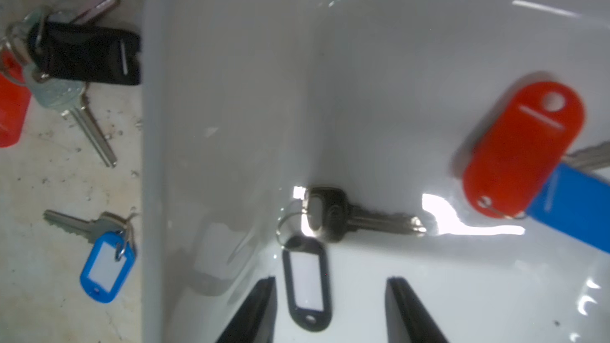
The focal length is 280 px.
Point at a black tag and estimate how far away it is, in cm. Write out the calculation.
Location: (88, 53)
Edges: (27, 47), (138, 58)
Apparent size = sqrt((138 - 27)^2 + (58 - 47)^2) = 112 px
Actual size ≈ 4.6 cm
Depth = focal length * actual size / apparent size = 280 * 4.6 / 112 = 11.5 cm
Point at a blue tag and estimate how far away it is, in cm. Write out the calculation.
Location: (580, 206)
Edges: (576, 238), (602, 182)
Apparent size = sqrt((602 - 576)^2 + (238 - 182)^2) = 62 px
Actual size ≈ 2.1 cm
Depth = focal length * actual size / apparent size = 280 * 2.1 / 62 = 9.5 cm
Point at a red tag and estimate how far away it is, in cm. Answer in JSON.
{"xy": [519, 152], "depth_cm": 9.7}
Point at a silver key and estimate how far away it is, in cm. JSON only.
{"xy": [57, 93], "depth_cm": 12.8}
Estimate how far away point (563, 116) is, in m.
0.095
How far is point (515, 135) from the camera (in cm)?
9.8
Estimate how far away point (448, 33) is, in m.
0.099
